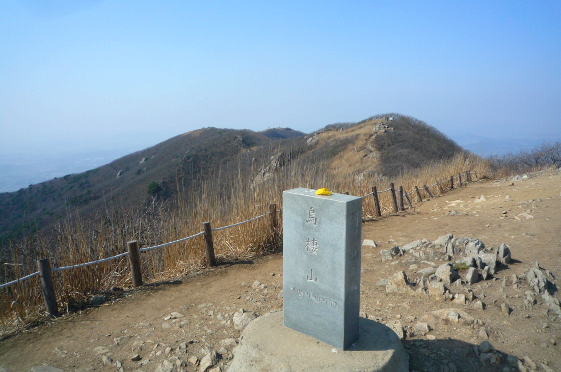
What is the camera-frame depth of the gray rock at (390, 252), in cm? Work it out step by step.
Edges: (381, 256), (401, 250)
Real span across the line of sight ≈ 31.5 cm
Span in pixels = sqrt((401 - 381)^2 + (256 - 250)^2) = 21 px
Focal length ≈ 330 px
Depth = focal length * real span / span in pixels = 330 * 31.5 / 21 = 495.0 cm
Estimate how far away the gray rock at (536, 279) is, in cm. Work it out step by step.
Edges: (529, 269), (545, 290)
Real span across the line of sight ≈ 26.4 cm
Span in pixels = sqrt((545 - 529)^2 + (290 - 269)^2) = 26 px
Depth = focal length * real span / span in pixels = 330 * 26.4 / 26 = 335.1 cm
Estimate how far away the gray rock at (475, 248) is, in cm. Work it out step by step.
Edges: (465, 247), (484, 247)
Real span across the line of sight ≈ 26.9 cm
Span in pixels = 484 - 465 = 19 px
Depth = focal length * real span / span in pixels = 330 * 26.9 / 19 = 467.2 cm
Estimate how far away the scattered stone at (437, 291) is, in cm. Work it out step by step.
Edges: (436, 281), (436, 300)
Real span across the line of sight ≈ 20.7 cm
Span in pixels = 300 - 281 = 19 px
Depth = focal length * real span / span in pixels = 330 * 20.7 / 19 = 359.5 cm
